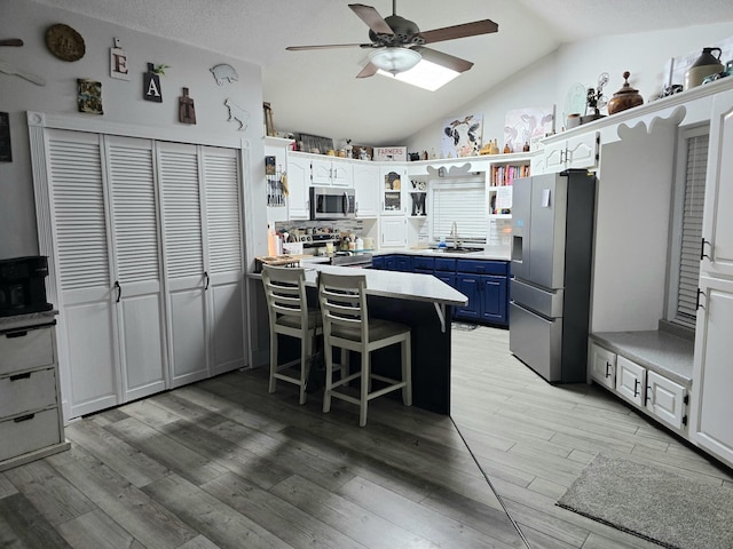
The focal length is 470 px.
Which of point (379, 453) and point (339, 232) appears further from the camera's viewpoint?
point (339, 232)

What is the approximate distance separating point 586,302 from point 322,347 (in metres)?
2.16

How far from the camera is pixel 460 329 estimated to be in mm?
5586

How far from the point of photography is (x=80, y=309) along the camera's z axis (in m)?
3.21

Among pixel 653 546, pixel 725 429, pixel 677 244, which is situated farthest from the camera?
pixel 677 244

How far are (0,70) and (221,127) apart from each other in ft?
4.81

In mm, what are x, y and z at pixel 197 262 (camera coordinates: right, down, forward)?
(-1379, -98, 3830)

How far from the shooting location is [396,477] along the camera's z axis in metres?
2.49

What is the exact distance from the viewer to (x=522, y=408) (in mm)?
3359

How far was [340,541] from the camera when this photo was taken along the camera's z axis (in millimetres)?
2018

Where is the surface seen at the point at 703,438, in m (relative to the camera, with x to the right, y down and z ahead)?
(1.87, 0.91, 2.60)

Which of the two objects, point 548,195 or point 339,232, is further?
point 339,232

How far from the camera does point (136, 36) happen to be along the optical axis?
10.8ft

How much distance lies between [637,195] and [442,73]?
2.60m

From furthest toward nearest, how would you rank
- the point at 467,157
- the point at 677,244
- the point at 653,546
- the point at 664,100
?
1. the point at 467,157
2. the point at 677,244
3. the point at 664,100
4. the point at 653,546

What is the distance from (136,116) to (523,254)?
3.31 m

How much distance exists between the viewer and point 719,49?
116 inches

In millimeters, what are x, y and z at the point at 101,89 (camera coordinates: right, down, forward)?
(-1789, -1248, 3166)

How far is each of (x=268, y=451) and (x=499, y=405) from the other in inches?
66.1

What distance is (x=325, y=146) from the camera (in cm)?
622

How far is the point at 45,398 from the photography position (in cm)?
275

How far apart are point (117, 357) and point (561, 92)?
17.0ft

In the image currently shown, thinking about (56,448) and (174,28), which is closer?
(56,448)
